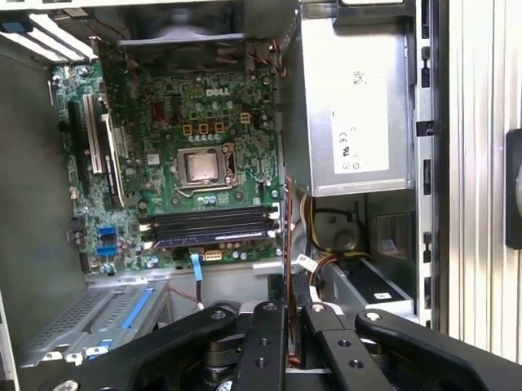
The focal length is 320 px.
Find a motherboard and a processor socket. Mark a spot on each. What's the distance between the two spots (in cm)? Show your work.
Motherboard: pixel (173, 162), depth ≈ 37.3 cm
Processor socket: pixel (205, 167), depth ≈ 37.3 cm
Offset in the image plane ≈ 3.8 cm
Depth offset = 37.3 - 37.3 = 0.0 cm
Total distance = √(offset in the image plane² + depth offset²) = √(3.8² + 0.0²) = 3.8 cm
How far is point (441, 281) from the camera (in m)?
0.25
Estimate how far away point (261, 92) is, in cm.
37.2
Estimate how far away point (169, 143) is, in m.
0.37
